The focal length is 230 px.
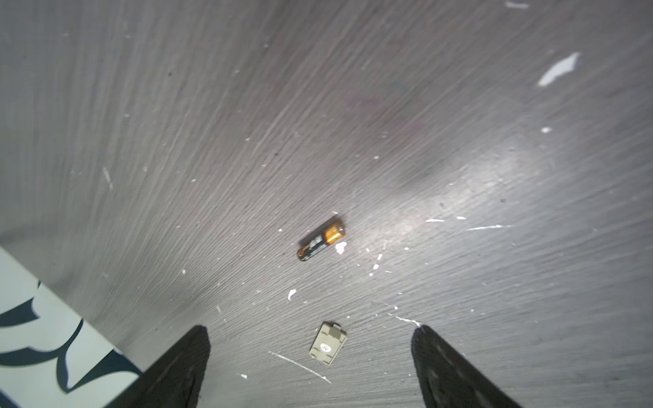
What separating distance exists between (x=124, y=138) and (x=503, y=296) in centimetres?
30.8

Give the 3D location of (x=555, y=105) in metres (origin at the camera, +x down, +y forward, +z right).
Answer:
(-0.041, 0.099, 0.106)

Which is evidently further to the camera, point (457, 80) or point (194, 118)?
point (194, 118)

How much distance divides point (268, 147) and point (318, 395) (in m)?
0.286

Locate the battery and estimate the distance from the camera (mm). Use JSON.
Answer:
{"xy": [320, 240], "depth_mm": 168}

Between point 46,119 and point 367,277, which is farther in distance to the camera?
point 46,119

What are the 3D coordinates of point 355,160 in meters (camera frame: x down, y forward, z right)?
(-0.026, 0.139, 0.027)

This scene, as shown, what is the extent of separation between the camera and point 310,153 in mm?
147

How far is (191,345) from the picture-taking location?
80 mm

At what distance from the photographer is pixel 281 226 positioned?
7.14 inches

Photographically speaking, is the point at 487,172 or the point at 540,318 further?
the point at 540,318

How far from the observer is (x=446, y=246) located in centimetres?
14.3

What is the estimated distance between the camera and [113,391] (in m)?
0.503

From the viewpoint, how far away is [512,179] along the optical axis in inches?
4.56

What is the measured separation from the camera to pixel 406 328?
0.600ft

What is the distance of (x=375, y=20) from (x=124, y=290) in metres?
0.429

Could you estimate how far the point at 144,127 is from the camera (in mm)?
185

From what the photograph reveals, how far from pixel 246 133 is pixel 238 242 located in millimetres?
94
